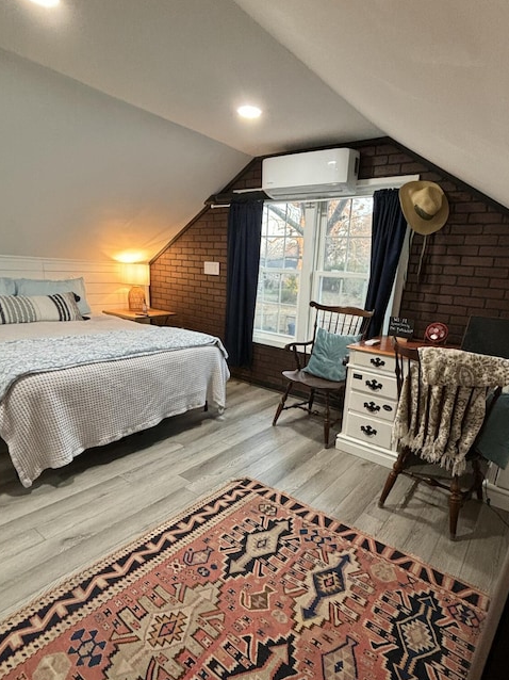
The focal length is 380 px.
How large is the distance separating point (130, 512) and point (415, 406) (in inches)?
64.6

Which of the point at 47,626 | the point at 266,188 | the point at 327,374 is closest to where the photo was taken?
the point at 47,626

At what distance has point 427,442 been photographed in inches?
72.9

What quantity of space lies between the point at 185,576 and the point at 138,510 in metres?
0.57

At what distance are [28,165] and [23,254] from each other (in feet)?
3.82

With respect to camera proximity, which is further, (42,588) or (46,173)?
(46,173)

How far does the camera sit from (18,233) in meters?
3.84

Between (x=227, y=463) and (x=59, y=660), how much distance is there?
1429mm

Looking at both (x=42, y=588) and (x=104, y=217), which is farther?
(x=104, y=217)

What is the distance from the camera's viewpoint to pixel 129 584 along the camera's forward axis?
1.54m

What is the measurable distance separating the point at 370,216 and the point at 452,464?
2.24m

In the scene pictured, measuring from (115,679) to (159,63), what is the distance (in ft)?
9.38

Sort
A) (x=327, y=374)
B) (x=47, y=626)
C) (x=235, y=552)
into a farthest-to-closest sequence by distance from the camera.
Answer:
(x=327, y=374) → (x=235, y=552) → (x=47, y=626)

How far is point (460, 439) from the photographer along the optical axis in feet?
5.81

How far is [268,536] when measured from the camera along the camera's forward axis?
1.84 meters

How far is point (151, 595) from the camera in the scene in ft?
4.87

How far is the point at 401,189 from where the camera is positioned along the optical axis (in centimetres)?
266

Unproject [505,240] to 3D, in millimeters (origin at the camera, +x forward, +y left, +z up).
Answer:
(2548, -1723, 663)

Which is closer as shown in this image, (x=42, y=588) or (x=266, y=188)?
(x=42, y=588)

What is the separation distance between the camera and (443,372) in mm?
1716

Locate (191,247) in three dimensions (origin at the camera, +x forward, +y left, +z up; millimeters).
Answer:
(4712, 732, 1061)

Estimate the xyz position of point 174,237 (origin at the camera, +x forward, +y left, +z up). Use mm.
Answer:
(4887, 965, 1225)

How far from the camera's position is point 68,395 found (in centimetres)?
229
